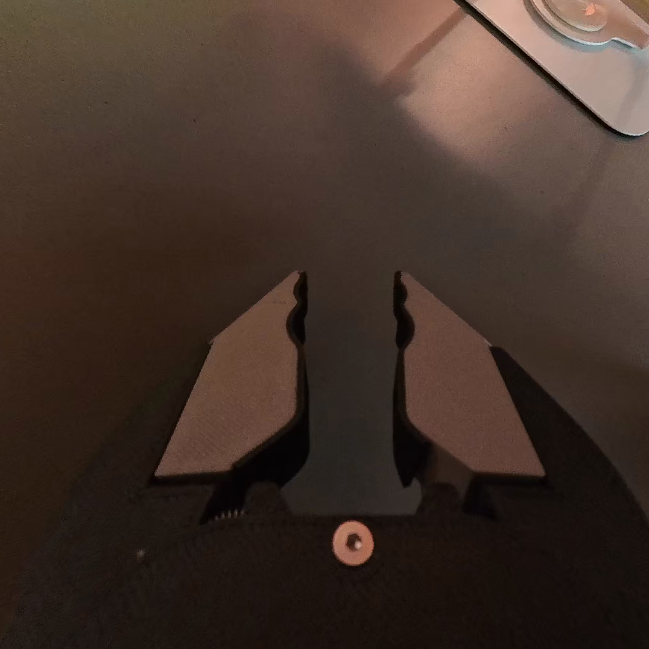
1. What's the depth of the spot at column 467, row 49 in this frame?
(A) 11 cm
(B) 23 cm
(B)
2. which one is more distant the spot at column 80, row 394 or the spot at column 136, row 199
(A) the spot at column 136, row 199
(B) the spot at column 80, row 394
(A)
3. Estimate depth: the spot at column 413, row 317.
(A) 7 cm
(B) 10 cm
(B)
